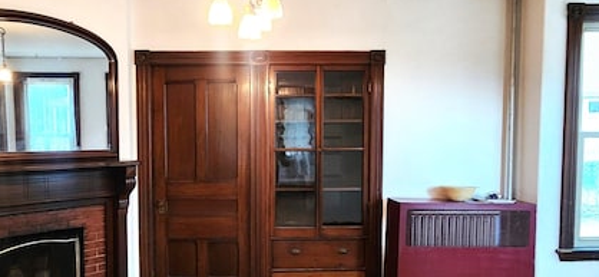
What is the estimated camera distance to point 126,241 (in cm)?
348

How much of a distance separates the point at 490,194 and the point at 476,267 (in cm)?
63

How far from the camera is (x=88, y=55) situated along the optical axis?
3.33 m

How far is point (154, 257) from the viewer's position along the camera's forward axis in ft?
12.3

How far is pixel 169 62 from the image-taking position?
3.73 metres

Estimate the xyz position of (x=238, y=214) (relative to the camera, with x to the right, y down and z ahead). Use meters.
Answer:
(-0.50, 0.62, 3.81)

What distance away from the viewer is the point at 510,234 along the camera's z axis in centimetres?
357

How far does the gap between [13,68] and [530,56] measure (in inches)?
146

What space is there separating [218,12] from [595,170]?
314 centimetres

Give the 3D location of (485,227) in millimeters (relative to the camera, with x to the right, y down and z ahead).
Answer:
(1379, 666, 3562)

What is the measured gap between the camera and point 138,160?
12.1ft

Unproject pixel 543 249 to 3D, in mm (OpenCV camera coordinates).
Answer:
(1837, 836, 3620)

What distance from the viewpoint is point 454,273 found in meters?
3.55

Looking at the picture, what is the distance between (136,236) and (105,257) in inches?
14.0

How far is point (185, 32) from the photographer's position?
12.3ft

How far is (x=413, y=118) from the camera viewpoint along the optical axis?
3901 mm

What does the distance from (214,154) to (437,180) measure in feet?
6.06

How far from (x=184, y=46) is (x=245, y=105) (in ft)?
2.23
